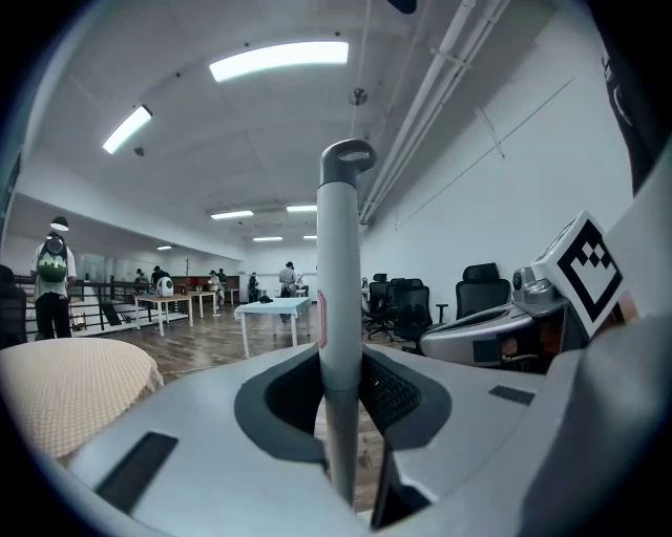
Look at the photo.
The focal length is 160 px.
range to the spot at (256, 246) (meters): 5.94
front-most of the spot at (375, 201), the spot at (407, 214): spot at (407, 214)
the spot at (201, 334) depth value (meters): 2.54
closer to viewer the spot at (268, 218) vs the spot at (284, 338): spot at (284, 338)
